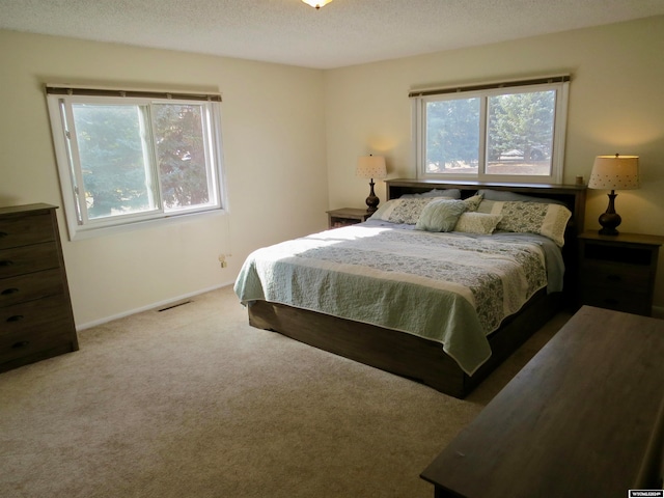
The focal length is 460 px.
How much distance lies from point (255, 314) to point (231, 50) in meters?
2.39

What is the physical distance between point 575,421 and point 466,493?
16.7 inches

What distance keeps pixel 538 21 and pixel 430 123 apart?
152 centimetres

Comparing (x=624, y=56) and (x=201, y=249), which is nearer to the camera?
(x=624, y=56)

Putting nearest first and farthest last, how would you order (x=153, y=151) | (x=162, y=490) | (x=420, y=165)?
(x=162, y=490), (x=153, y=151), (x=420, y=165)

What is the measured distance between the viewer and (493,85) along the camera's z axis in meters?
4.22

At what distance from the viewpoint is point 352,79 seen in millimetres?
5262

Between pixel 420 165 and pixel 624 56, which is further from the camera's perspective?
pixel 420 165

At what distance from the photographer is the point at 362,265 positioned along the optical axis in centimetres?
305

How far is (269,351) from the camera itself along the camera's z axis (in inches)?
128

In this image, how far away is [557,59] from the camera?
388cm

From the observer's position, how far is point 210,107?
4.45m

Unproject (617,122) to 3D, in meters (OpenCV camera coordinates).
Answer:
(2.29, -1.01, 3.69)

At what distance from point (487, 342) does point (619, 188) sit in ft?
6.01

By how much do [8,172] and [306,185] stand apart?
9.91 feet

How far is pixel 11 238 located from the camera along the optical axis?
2996mm

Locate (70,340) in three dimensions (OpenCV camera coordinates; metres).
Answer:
(-1.90, 0.67, 3.34)

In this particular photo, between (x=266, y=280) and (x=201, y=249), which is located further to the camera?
(x=201, y=249)

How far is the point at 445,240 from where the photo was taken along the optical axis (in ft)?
12.0

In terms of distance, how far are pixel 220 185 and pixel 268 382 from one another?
2.42m

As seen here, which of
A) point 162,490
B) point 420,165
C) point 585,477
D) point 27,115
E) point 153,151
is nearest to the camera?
point 585,477

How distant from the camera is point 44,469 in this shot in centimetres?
214

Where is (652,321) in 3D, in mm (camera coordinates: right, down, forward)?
(1308, 295, 1885)
